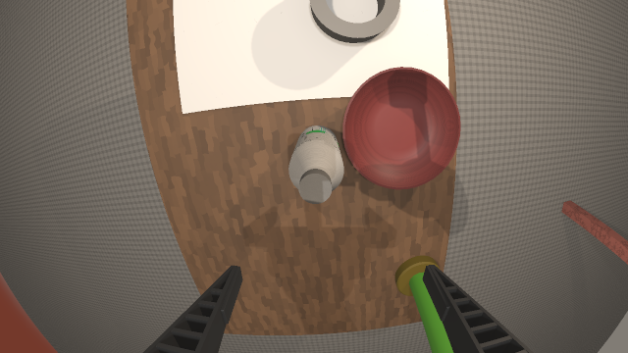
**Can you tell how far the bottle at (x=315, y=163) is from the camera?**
26.0cm.

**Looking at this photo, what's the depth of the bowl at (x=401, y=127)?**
38.1cm.

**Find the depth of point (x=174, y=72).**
36.3cm.

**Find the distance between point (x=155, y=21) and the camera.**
33.3cm.

